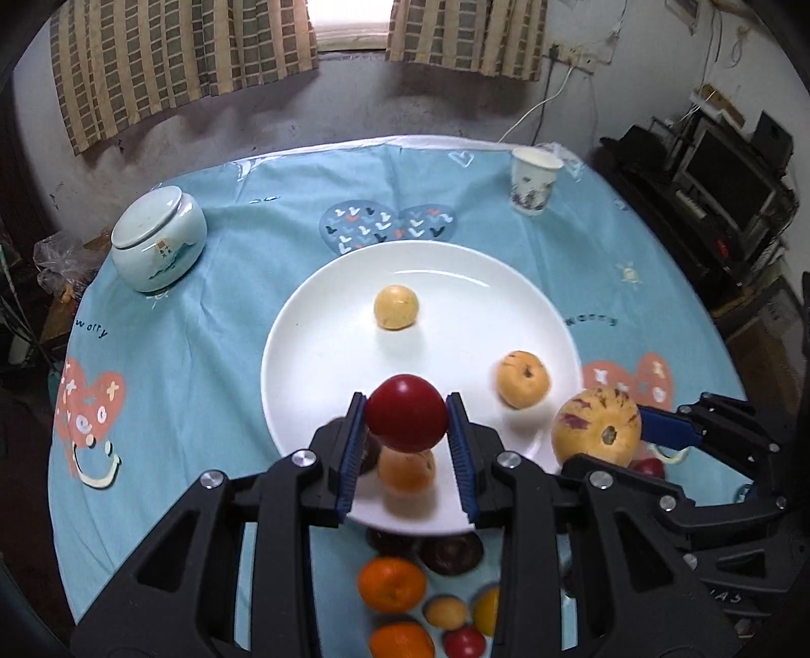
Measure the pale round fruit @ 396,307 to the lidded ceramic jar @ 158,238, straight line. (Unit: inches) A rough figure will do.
They're about 11 inches apart.
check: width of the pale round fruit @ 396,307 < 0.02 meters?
No.
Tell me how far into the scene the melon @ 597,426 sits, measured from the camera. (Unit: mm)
106 millimeters, roughly.
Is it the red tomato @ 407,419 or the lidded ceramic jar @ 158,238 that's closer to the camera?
The red tomato is in front.
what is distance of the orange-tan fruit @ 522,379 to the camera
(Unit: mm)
Its depth is about 222 millimeters.
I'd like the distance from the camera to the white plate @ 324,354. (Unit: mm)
256 millimeters, roughly.
